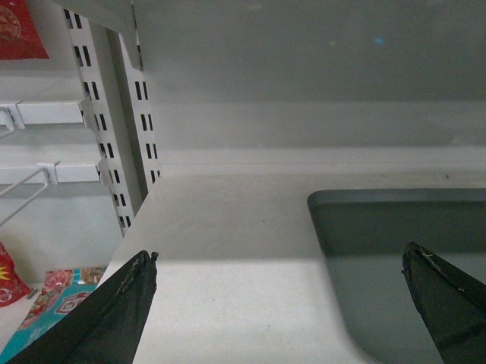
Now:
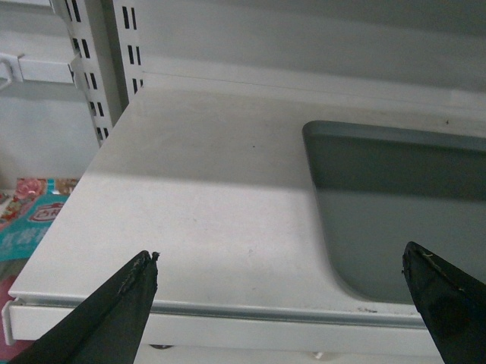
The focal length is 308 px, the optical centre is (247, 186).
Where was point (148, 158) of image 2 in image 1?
[167, 242]
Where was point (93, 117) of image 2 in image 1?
[116, 207]
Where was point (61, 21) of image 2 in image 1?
[91, 132]
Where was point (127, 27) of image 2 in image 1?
[145, 130]
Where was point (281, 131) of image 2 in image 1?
[288, 204]
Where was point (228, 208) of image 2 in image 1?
[244, 285]
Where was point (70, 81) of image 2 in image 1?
[97, 179]
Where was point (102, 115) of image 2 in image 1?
[124, 205]
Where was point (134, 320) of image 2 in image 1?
on the gripper
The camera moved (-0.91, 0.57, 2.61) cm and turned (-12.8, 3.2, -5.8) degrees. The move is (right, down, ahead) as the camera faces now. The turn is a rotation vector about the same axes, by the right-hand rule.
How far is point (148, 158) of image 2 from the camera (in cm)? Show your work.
Same point in image 1: (167, 242)
Lens distortion: small
Without the rotation = (167, 242) rotated by (12.8, -3.2, 5.8) degrees = (148, 164)
Parallax in y = 164 - 158 = 6 px, too small to triangulate
Estimated depth ≈ 34.5 cm
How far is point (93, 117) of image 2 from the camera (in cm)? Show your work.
Same point in image 1: (116, 207)
Lens distortion: small
Without the rotation = (116, 207) rotated by (12.8, -3.2, 5.8) degrees = (95, 123)
Parallax in y = 123 - 117 = 6 px, too small to triangulate
Estimated depth ≈ 51.4 cm
